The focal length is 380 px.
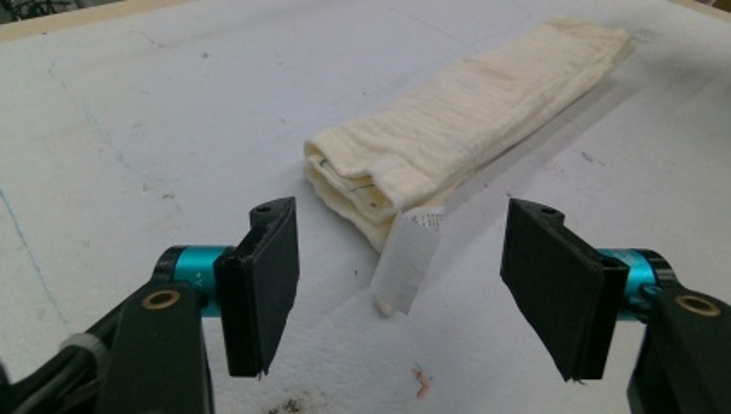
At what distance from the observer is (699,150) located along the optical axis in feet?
0.868

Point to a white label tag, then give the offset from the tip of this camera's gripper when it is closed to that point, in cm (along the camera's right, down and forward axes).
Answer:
[407,259], offset (0.5, 1.0, 1.3)

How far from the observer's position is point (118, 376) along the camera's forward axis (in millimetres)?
50

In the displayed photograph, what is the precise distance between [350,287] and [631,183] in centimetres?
19.3

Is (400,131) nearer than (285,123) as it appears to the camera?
Yes

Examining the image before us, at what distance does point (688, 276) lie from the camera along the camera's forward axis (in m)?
0.192

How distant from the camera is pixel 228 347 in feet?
0.240

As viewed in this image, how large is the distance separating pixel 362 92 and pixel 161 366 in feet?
0.803

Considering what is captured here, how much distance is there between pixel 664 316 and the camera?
0.062 m

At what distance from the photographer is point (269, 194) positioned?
201mm

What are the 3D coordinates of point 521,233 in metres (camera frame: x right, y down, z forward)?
(0.040, 0.007, 0.095)

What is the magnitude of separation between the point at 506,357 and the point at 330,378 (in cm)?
7.3

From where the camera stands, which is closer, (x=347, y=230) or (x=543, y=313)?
(x=543, y=313)

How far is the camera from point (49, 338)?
0.144m

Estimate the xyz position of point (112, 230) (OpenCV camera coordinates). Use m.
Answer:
(-0.121, 0.011, 0.178)

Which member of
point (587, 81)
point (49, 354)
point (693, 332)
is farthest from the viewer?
point (587, 81)

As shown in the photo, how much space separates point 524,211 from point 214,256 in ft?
0.244

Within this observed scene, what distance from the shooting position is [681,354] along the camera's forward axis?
0.055 metres
